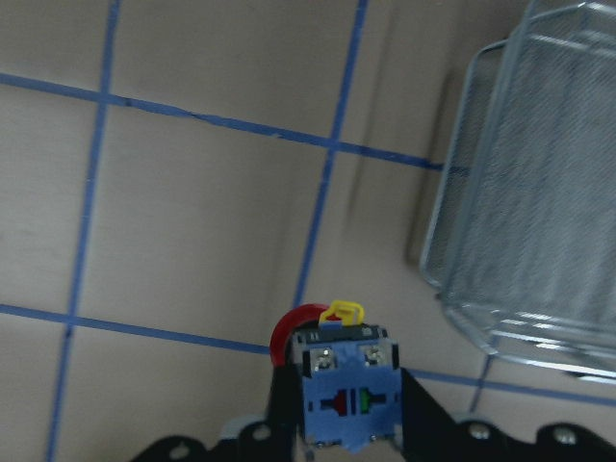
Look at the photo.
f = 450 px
Please verify whether the lens is less than 1000 millimeters from the spot at (438, 346). Answer yes or no.
Answer:
Yes.
As seen in the photo, which lies farther from the camera: the spot at (155, 229) or the spot at (384, 433)? Tell me briefly.
Answer:
The farther one is the spot at (155, 229).
Work out how far the spot at (276, 187) is from the camera's viewpoint. Report lengths in millimetres. Tell me briefly.
Answer:
Depth: 481 millimeters.
For this image, determine the depth of the spot at (346, 134). Report lengths in millimetres. Tell me briefly.
Answer:
The depth is 476 millimeters.
